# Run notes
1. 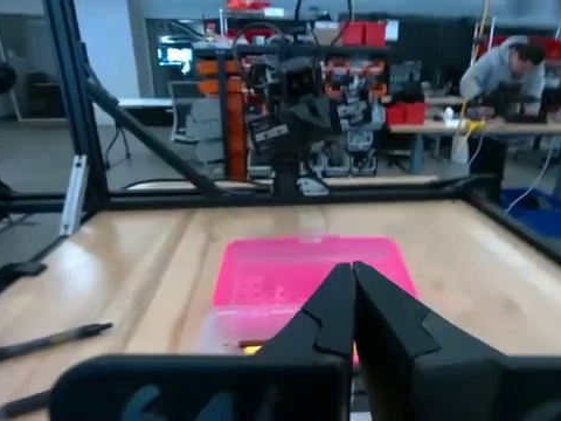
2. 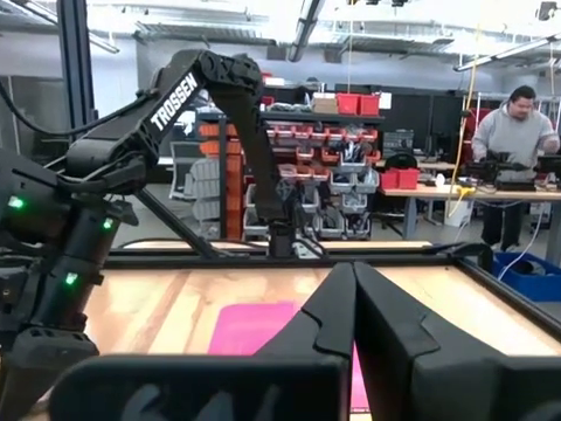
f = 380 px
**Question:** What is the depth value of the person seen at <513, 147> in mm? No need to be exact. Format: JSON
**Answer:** {"value_mm": 2521}

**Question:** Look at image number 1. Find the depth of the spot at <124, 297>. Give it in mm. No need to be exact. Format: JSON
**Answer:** {"value_mm": 461}

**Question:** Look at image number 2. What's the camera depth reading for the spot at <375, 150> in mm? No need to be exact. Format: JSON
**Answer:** {"value_mm": 2260}

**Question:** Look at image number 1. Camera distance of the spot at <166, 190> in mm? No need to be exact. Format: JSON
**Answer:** {"value_mm": 789}

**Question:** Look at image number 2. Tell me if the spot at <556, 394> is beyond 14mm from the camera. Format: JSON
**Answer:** {"value": true}

